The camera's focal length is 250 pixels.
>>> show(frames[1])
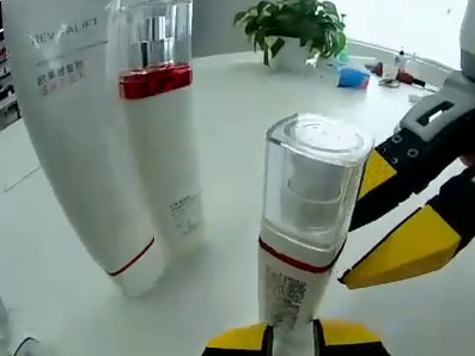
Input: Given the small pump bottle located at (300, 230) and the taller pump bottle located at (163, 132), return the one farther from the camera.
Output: The taller pump bottle.
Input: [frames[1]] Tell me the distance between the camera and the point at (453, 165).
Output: 11.6in.
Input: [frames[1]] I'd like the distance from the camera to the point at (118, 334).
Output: 5.1in.
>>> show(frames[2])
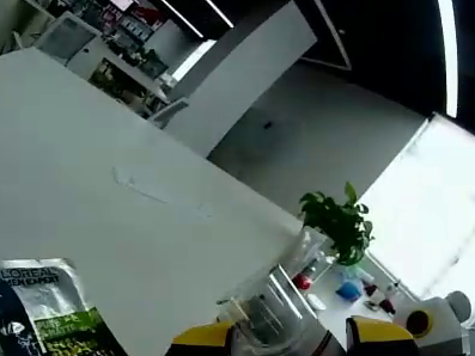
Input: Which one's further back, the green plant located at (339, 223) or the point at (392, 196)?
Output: The point at (392, 196).
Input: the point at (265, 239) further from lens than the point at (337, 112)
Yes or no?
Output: No.
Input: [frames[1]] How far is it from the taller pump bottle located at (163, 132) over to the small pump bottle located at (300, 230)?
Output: 3.6in.
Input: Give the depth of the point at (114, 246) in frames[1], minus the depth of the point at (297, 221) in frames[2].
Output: -61.3in.
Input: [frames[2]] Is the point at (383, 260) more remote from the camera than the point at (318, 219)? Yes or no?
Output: Yes.
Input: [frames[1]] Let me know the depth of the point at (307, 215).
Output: 2.6in.
